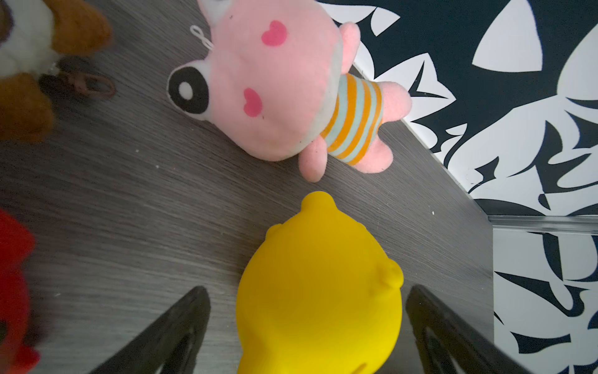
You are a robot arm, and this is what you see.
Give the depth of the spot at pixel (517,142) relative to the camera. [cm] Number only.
40.0
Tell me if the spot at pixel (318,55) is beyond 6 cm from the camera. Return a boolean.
true
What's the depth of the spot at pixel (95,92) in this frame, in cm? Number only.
13.1
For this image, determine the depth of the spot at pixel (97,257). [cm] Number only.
12.8
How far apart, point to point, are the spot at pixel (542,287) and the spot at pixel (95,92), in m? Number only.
0.941
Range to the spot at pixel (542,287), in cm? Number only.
56.2
